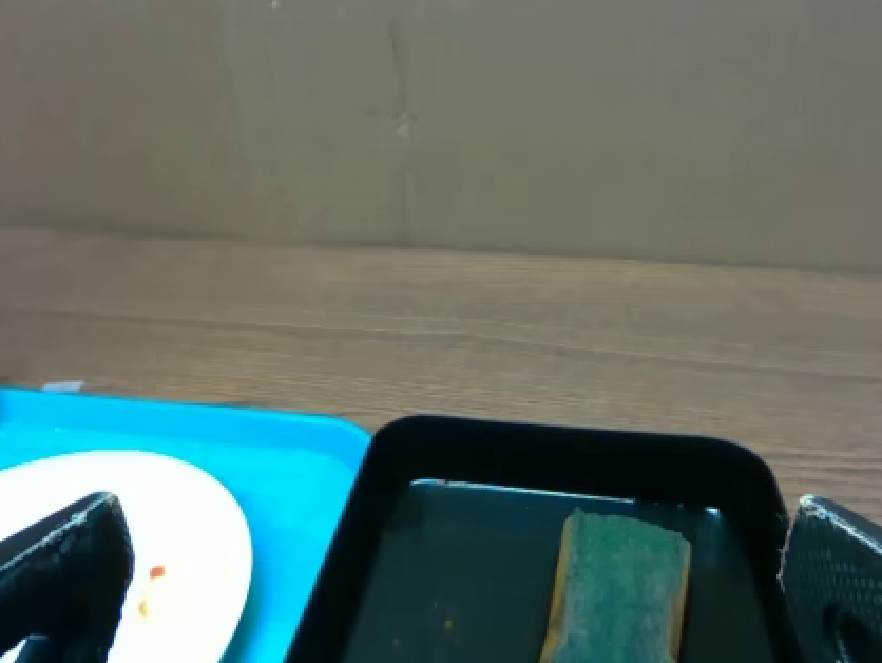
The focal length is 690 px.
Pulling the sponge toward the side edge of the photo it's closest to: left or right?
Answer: Right.
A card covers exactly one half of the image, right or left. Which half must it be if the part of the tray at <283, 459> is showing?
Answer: Right.
